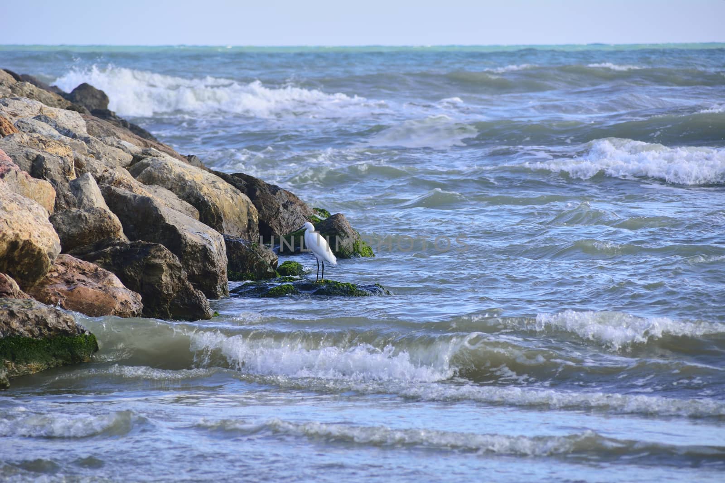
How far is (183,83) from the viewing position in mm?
57531

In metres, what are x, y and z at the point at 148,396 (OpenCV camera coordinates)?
(-1.34, 0.97, 8.93)

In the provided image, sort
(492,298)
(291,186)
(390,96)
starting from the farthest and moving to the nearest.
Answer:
(390,96), (291,186), (492,298)

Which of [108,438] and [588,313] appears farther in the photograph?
[588,313]

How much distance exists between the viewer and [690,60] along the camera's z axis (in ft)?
214

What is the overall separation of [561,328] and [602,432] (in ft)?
11.6

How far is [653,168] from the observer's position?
994 inches

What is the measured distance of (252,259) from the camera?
47.7ft

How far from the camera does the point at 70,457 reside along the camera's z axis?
7012 mm

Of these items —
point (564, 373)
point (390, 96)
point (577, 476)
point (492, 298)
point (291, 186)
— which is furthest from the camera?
point (390, 96)

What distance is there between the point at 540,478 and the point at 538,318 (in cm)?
478

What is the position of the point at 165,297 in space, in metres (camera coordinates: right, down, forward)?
(-1.60, 0.45, 11.59)

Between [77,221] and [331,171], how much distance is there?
15.1 metres

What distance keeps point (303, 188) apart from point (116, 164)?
373 inches

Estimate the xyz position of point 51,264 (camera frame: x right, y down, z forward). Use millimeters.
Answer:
(-2314, 172, 10625)

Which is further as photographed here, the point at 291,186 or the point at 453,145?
the point at 453,145

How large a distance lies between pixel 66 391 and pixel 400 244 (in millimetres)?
9121

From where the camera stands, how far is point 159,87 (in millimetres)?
55750

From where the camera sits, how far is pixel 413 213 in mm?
21172

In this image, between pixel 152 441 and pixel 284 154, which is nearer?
pixel 152 441

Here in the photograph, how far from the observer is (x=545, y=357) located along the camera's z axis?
10141 mm

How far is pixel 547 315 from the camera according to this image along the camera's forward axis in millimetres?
11414

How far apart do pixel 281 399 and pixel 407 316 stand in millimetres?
3000
